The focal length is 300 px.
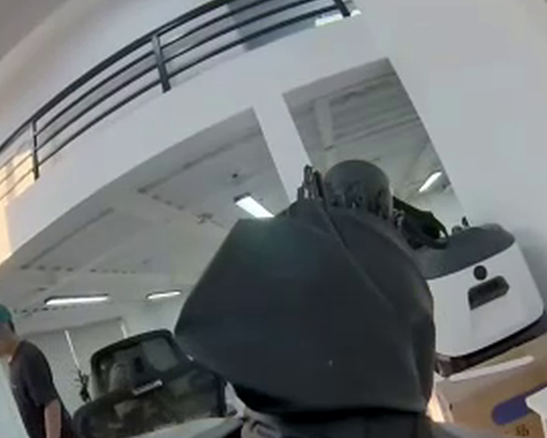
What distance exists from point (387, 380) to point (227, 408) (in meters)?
1.174

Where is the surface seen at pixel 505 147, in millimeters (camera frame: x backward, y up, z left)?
(-1059, 341, -946)

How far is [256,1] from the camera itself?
2.579 meters

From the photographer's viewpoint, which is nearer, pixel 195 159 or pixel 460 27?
pixel 460 27

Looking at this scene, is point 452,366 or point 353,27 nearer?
point 452,366

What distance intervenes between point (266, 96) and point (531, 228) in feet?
5.927

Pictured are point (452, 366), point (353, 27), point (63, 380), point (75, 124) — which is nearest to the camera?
point (452, 366)

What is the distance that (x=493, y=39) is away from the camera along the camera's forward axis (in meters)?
0.889

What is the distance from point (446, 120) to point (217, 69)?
1.619 m

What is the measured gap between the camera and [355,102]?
114.65 inches

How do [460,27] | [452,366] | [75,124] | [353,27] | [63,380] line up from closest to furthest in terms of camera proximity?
[452,366], [460,27], [353,27], [75,124], [63,380]

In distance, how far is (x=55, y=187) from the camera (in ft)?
7.920

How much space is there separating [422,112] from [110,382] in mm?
2130

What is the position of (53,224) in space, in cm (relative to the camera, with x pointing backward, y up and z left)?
(-244.0, 1.4, 187.1)

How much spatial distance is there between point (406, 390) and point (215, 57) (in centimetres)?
296.2

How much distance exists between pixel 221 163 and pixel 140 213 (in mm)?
1004

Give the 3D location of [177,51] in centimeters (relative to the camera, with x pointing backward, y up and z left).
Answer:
(-269.2, 150.6, 89.3)

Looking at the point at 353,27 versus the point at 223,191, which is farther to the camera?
the point at 223,191

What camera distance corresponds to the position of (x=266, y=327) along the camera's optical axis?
0.268ft

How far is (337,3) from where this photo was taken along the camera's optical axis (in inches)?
92.72

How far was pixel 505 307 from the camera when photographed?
0.844 metres

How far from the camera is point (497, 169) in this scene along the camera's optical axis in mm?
1174

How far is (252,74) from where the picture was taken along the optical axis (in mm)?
2177
